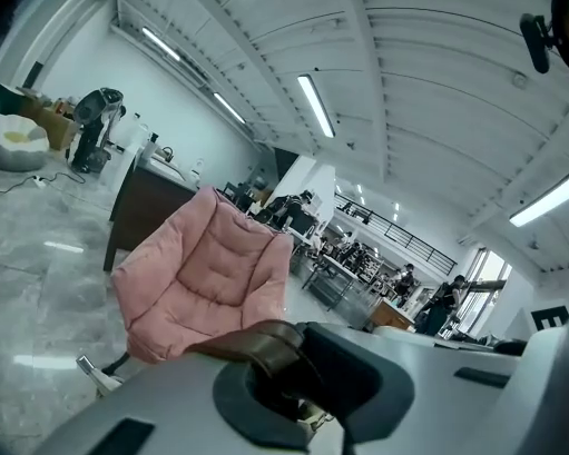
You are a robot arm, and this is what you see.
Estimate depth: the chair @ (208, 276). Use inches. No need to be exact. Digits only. 31
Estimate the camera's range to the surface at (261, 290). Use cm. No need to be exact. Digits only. 78
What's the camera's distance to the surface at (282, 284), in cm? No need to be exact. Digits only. 81
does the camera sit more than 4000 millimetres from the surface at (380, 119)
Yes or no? No.
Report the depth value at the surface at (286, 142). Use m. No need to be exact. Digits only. 4.52
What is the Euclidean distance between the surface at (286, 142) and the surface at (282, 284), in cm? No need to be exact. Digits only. 456
